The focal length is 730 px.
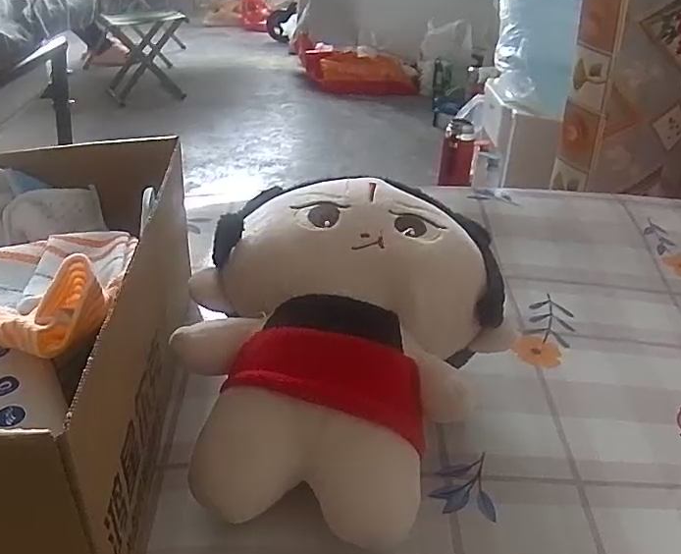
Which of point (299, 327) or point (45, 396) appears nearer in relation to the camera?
point (45, 396)

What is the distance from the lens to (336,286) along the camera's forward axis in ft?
1.15

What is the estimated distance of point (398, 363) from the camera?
32.8 centimetres

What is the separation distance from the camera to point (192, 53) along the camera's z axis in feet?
10.06

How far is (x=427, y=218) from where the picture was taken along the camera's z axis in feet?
1.27

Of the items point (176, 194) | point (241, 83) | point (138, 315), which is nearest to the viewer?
point (138, 315)

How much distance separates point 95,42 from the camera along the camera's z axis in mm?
2776

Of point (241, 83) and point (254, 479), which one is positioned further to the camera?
point (241, 83)

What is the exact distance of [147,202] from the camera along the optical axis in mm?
380

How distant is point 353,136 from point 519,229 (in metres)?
1.62

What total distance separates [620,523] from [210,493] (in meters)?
0.21

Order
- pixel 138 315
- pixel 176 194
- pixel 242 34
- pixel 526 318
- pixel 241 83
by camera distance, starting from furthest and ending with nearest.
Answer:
pixel 242 34 > pixel 241 83 > pixel 526 318 > pixel 176 194 > pixel 138 315

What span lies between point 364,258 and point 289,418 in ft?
0.29

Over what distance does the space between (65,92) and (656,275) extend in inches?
57.42

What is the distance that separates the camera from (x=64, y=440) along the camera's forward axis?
0.21 meters

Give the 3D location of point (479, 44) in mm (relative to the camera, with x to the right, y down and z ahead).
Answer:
(509, -867, 2580)

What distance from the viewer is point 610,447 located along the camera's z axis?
394mm

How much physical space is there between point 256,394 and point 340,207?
0.377 ft

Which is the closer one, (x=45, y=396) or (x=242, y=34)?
(x=45, y=396)

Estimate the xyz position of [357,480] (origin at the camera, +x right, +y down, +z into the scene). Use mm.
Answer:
(8, 86, 304)

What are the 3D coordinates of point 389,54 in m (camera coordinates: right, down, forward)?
(0.195, -0.863, 2.741)

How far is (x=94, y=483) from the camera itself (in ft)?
0.78

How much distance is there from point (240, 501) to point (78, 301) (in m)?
0.11
